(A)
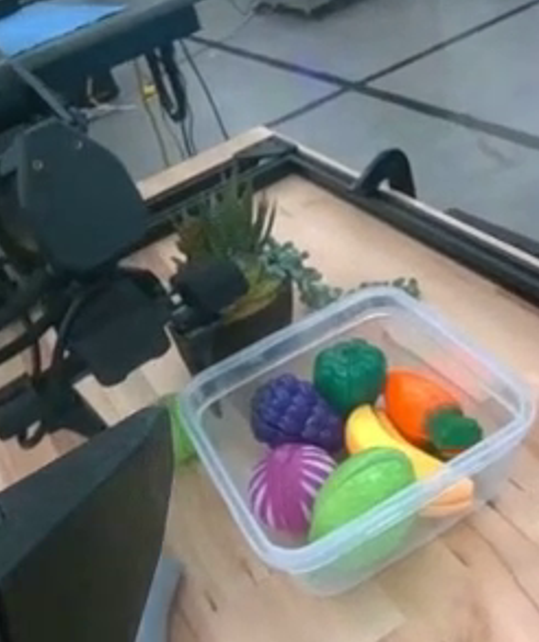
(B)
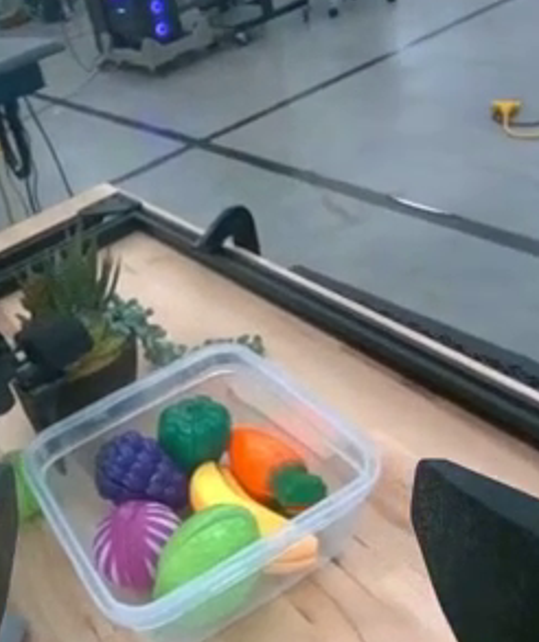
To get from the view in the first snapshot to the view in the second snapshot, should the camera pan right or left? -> Right
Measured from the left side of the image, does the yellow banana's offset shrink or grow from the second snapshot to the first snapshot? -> Grow
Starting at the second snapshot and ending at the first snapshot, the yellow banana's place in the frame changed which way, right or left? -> Right
